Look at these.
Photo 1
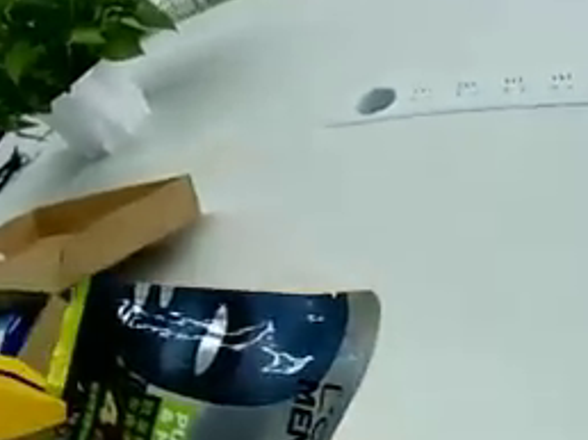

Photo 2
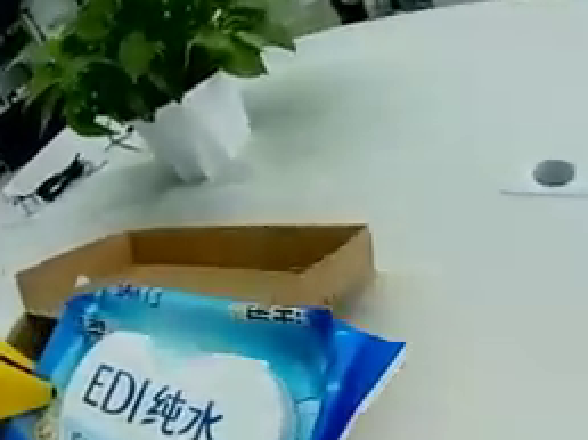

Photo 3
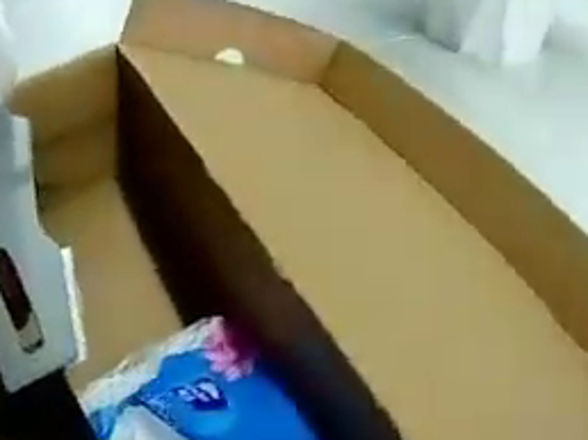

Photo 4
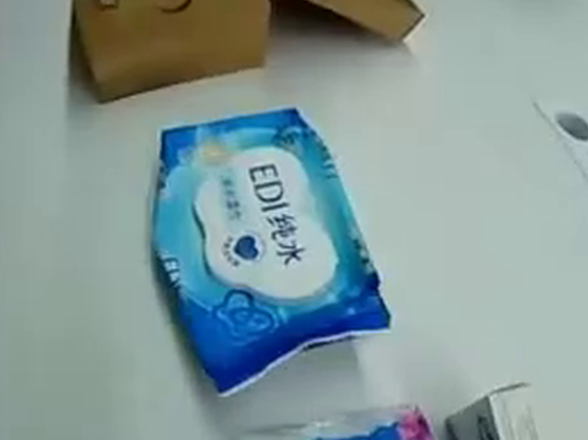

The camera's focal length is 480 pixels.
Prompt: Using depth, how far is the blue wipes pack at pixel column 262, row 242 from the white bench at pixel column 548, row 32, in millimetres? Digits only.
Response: 492

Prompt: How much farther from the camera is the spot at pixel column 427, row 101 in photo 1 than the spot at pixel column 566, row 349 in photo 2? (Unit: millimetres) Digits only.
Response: 145

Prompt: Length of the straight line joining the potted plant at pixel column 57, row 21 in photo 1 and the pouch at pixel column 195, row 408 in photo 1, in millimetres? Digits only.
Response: 623

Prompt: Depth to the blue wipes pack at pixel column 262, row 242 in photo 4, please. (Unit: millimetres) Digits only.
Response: 280

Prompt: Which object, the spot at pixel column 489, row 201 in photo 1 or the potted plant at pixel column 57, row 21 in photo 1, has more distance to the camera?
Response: potted plant at pixel column 57, row 21 in photo 1

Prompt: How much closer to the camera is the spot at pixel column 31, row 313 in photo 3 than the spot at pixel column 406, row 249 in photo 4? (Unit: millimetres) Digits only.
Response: 225

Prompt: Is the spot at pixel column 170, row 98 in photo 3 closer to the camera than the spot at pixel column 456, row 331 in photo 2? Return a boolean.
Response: True

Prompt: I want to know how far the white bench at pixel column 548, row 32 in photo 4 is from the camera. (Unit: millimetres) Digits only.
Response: 522

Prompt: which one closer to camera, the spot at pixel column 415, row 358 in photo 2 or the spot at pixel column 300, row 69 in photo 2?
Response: spot at pixel column 415, row 358 in photo 2

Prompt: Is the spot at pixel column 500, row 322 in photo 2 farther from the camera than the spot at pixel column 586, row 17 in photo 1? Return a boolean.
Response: False

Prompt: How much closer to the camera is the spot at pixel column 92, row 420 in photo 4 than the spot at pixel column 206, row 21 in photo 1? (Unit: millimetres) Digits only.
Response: 764

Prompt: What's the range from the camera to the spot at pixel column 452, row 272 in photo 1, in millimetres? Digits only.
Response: 273

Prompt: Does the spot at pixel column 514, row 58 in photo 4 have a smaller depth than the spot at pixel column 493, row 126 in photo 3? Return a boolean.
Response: False

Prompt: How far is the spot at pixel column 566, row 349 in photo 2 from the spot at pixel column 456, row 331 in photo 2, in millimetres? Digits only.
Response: 78

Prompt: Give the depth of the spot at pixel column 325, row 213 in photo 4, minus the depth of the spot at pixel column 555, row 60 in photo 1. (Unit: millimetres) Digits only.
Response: -75

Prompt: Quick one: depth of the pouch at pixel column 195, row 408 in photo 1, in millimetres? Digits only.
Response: 146

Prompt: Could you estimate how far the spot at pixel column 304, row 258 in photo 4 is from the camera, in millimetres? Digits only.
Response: 275

